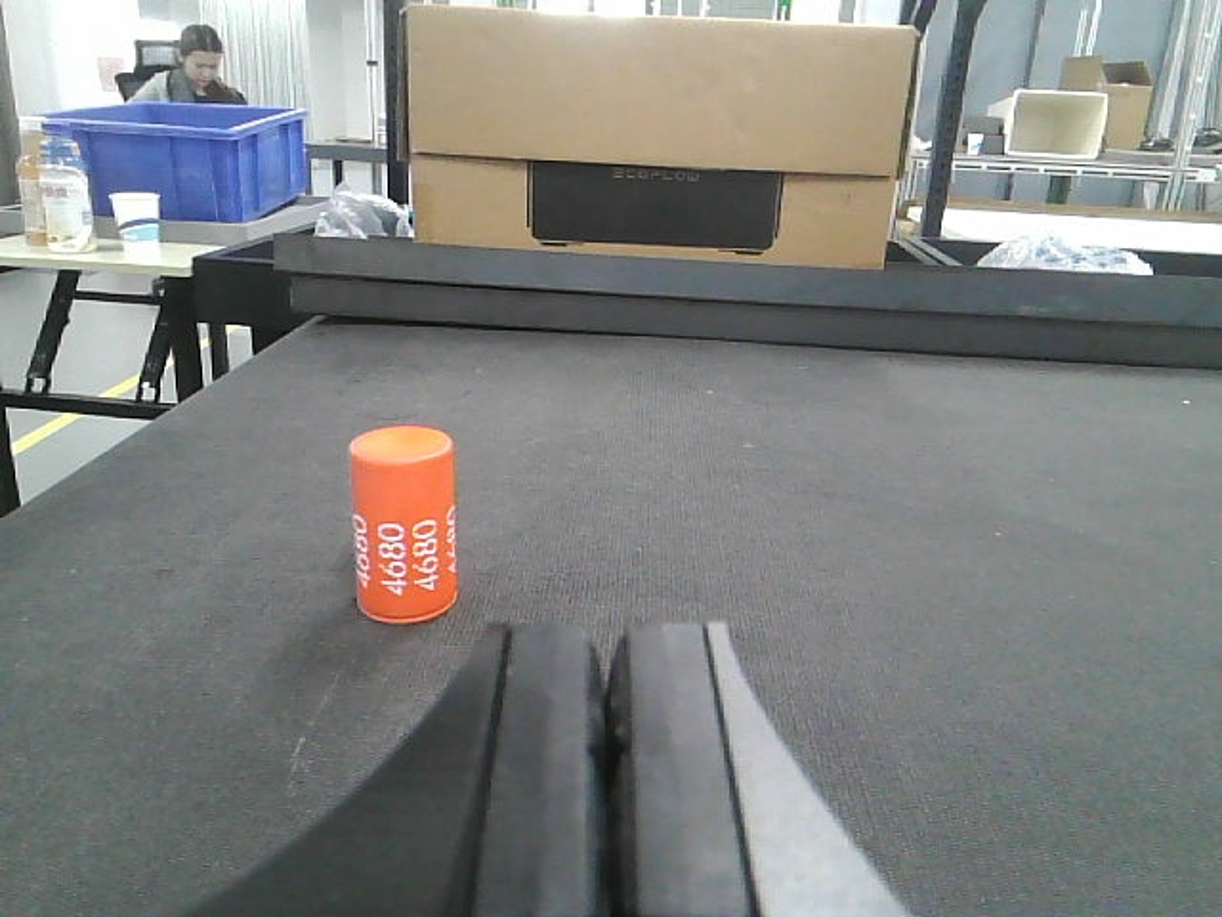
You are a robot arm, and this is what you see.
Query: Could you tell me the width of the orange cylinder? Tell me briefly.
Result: The true width of the orange cylinder is 4.3 cm.
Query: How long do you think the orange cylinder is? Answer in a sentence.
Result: The physical length of the orange cylinder comes to roughly 8.9 cm.
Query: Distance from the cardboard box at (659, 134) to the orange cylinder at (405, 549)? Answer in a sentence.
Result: From the orange cylinder at (405, 549) to the cardboard box at (659, 134) it is 60.6 cm.
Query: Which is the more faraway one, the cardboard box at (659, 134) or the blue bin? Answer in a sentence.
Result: Of the cardboard box at (659, 134) and the blue bin, the one farther from the camera is the blue bin.
